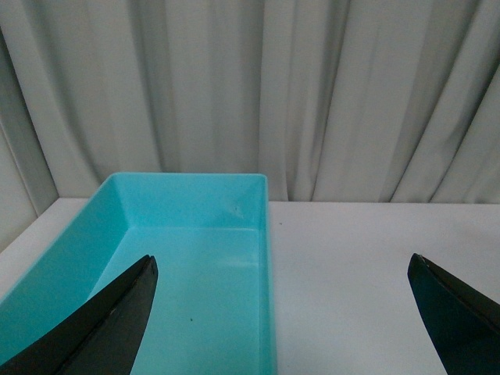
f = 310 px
What's the left-right separation from the fingertips to the teal bin at pixel column 78, row 243 in centimeters?
Answer:
23 cm left.
How far forward of the tool tip is the teal bin at pixel column 78, row 243, along the tool axis in centimeters?
Answer:
23 cm.
